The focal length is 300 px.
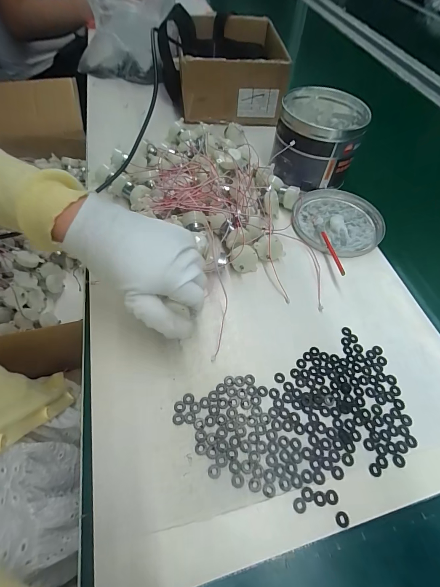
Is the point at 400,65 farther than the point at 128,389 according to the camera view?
Yes

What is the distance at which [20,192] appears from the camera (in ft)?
0.82

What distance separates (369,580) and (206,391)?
0.18m

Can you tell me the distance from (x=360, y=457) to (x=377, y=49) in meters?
1.14

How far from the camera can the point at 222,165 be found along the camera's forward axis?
0.43 meters

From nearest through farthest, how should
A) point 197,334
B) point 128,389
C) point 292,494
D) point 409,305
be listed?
point 292,494, point 128,389, point 197,334, point 409,305

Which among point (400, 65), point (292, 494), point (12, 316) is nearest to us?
point (292, 494)

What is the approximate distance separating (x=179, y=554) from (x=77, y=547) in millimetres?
93

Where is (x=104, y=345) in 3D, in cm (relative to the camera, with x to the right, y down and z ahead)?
(-11.8, 5.4, 31.0)

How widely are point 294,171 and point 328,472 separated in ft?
1.31

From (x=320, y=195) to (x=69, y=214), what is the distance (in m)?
0.36

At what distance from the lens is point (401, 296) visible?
358mm

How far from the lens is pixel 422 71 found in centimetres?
81.8

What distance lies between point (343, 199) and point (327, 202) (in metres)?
0.03

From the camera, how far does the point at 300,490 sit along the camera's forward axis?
0.24 meters

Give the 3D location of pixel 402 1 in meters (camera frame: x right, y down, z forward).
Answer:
(0.816, -1.302, 1.317)

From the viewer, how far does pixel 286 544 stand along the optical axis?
22.2 cm

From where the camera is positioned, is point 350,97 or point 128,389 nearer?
point 128,389

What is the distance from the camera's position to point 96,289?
0.35 metres

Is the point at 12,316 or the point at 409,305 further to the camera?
the point at 12,316

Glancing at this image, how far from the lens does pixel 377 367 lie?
306 mm

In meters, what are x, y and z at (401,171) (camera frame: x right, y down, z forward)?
(0.700, -0.470, 1.126)

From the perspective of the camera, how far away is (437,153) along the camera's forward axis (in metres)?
1.02
